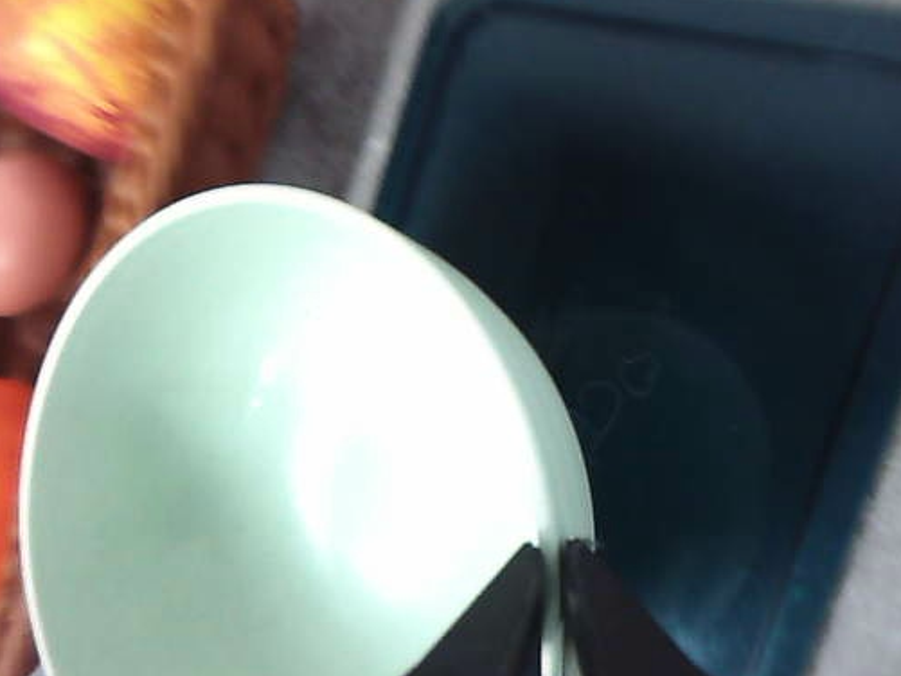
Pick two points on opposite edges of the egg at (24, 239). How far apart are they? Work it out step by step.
Real size ≈ 5.4 cm
Edge pixels: (24, 151), (24, 311)
Size in the image = 311 − 151 = 160 px
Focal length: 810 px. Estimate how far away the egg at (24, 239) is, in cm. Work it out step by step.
Distance from the camera = focal length × real size / size in the image = 810 × 5.4 / 160 = 27.3 cm
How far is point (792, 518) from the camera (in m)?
0.192
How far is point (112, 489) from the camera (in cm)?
18.0
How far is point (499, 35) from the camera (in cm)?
23.3
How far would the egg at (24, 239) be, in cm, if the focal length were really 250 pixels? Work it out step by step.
Distance from the camera = focal length × real size / size in the image = 250 × 5.4 / 160 = 8.4 cm
